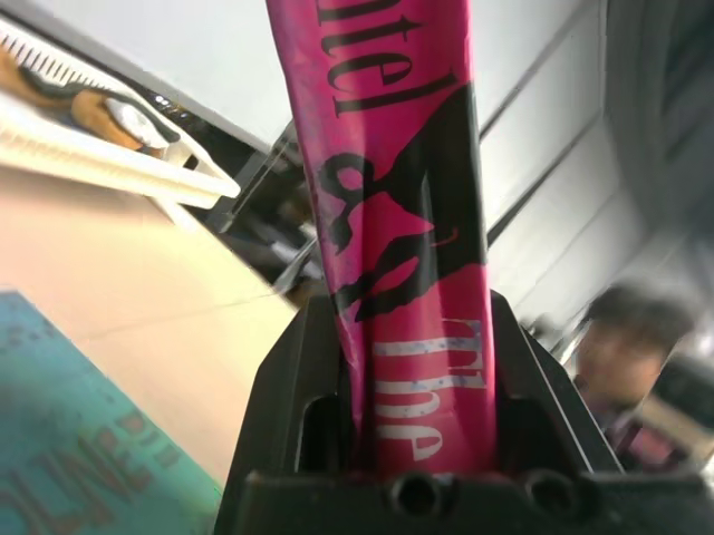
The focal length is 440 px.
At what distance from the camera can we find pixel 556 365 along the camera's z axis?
0.068 metres

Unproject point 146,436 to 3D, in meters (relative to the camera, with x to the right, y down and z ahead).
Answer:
(-0.117, 0.093, 0.241)

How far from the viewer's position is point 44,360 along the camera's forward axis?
0.239m

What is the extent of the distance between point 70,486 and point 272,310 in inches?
15.98

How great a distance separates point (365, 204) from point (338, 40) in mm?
22

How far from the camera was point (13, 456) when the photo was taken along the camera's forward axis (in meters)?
0.184

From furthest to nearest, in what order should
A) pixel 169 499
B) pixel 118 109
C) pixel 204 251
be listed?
pixel 204 251, pixel 118 109, pixel 169 499

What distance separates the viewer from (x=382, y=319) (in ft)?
0.201

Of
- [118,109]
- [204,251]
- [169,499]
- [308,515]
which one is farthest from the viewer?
[204,251]

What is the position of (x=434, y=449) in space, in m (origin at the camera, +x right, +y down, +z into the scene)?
(0.011, 0.026, 0.062)

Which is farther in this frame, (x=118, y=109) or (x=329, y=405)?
(x=118, y=109)

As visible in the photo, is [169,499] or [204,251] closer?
[169,499]

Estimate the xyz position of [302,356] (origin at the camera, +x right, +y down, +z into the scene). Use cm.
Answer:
(-0.9, 1.4, 7.0)

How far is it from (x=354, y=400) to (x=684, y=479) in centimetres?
4.5

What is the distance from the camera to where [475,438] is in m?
0.062

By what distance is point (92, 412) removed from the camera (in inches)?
9.07

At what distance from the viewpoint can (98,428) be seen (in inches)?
8.86

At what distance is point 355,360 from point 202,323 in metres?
0.412

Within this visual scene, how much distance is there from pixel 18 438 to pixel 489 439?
0.220m

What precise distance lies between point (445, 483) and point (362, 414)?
0.048 feet

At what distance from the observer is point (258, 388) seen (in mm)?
67

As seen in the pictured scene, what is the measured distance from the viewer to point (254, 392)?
0.218ft

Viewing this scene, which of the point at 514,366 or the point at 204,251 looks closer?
the point at 514,366
